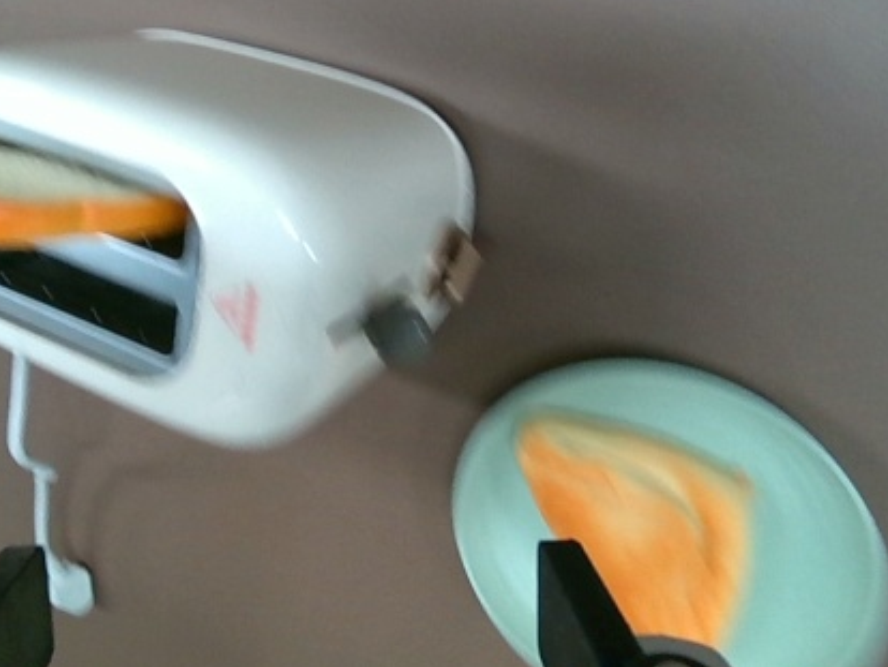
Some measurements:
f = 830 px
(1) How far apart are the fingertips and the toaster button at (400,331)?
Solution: About 15.7 cm
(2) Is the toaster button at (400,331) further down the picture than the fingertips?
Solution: No
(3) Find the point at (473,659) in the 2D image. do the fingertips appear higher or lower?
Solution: Higher
